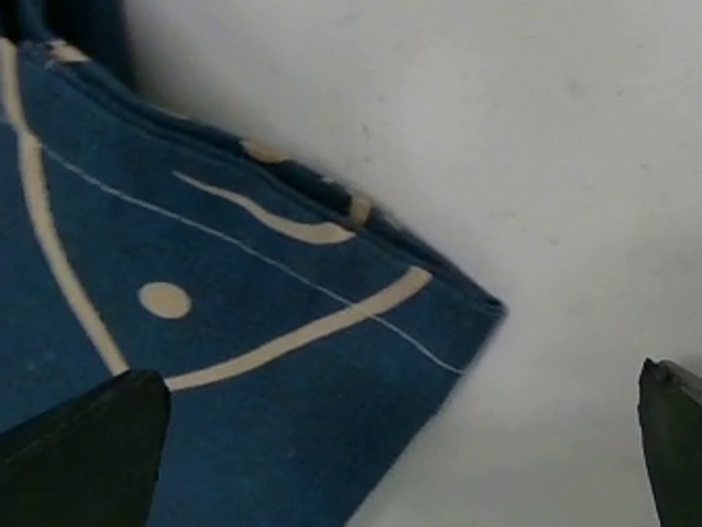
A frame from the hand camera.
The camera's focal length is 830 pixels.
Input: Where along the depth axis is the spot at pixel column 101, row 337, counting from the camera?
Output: 21.0 cm.
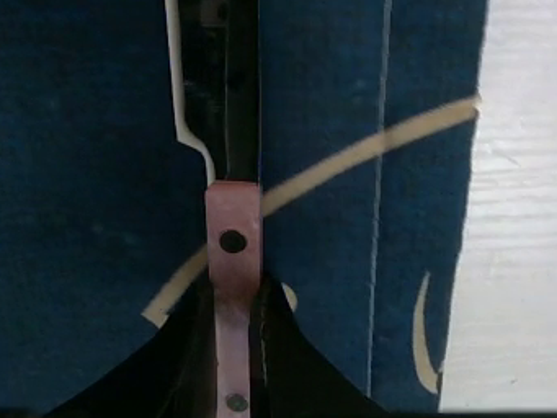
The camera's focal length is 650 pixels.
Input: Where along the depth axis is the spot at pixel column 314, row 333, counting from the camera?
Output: 16.6 cm.
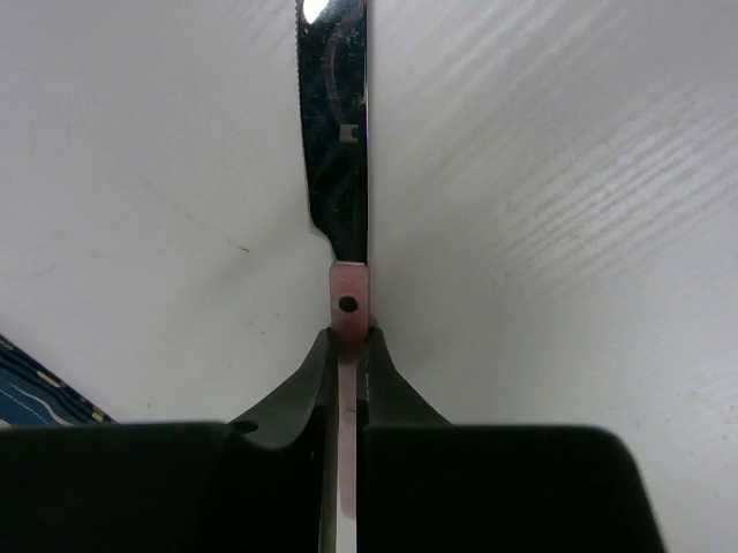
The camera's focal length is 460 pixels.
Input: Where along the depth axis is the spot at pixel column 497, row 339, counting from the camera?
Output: 14.5 cm.
